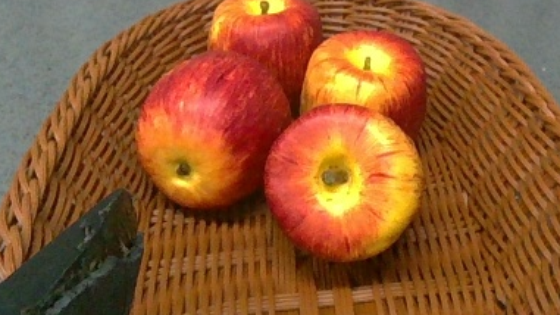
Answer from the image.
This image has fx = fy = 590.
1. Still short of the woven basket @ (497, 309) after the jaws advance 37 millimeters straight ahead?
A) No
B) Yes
B
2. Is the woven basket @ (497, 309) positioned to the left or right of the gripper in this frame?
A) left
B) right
B
